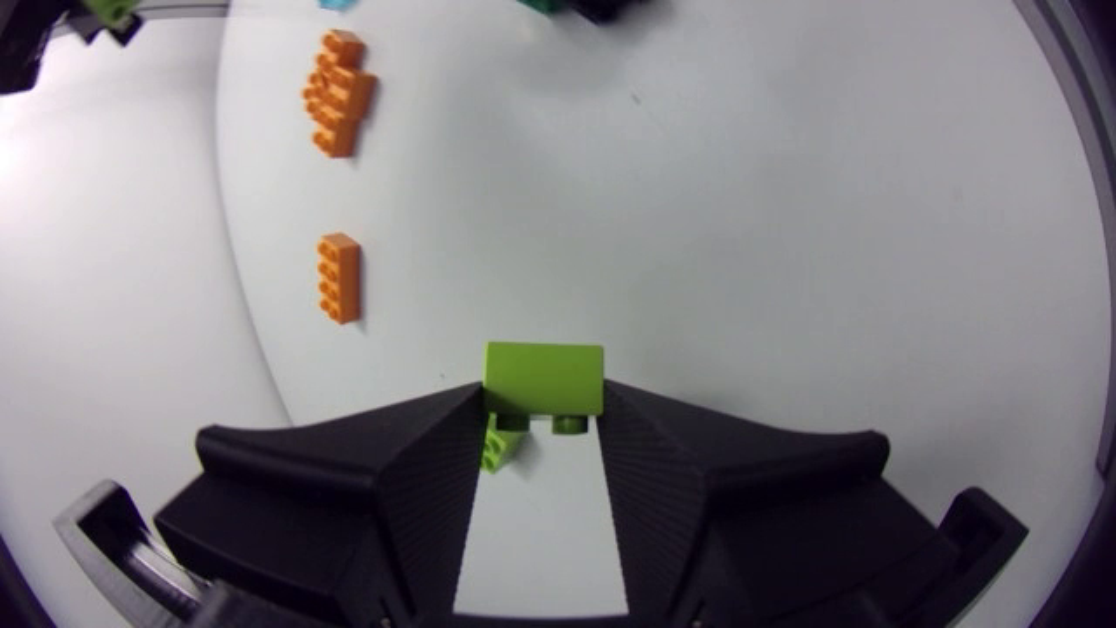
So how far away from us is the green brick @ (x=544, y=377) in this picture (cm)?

10.3 centimetres

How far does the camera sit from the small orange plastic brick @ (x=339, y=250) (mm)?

253 millimetres

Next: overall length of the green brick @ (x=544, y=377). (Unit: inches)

1.2 inches

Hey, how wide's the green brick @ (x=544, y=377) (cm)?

1.9 centimetres

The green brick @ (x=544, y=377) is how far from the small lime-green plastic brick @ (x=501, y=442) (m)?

0.108 metres

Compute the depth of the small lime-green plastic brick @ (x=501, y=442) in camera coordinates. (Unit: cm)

19.3 centimetres

